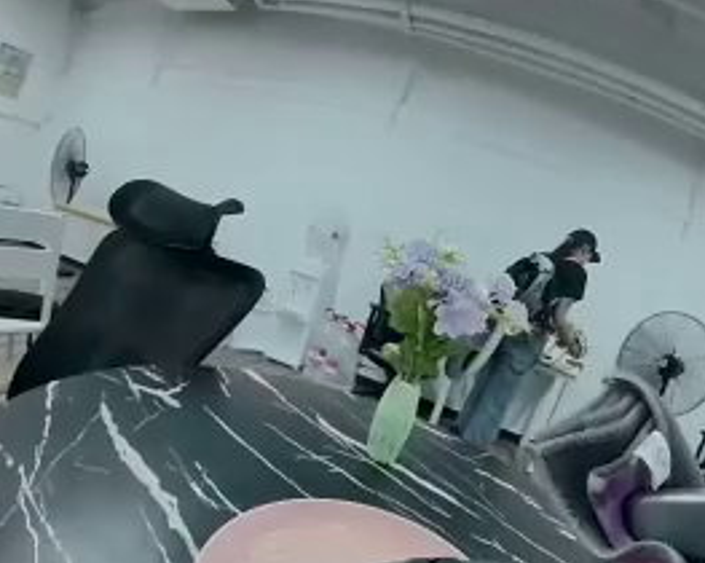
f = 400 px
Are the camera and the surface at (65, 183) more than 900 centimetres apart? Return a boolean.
False
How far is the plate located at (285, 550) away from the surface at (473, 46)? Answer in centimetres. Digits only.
338
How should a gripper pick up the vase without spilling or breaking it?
Grip its body gently and keep it upright.
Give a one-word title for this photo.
Workspace
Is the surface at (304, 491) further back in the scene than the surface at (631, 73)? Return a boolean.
False
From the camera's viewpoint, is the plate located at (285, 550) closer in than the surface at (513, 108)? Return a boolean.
True
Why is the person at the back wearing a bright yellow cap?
The cap isn't yellow; it's black.
